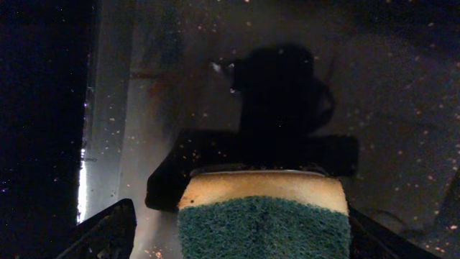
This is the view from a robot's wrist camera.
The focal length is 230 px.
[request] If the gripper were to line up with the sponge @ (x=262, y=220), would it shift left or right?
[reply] right
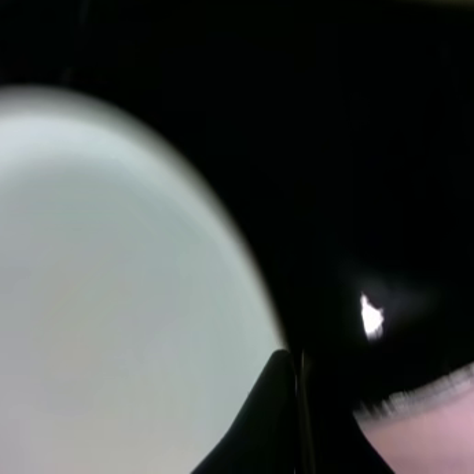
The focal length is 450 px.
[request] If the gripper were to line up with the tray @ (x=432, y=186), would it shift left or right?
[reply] right
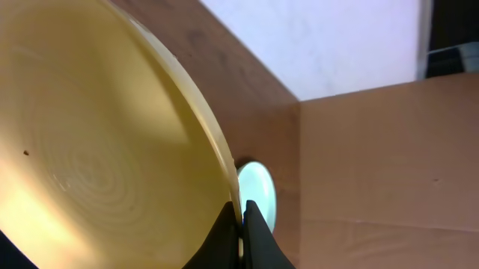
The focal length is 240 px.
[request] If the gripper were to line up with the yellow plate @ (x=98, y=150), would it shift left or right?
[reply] left
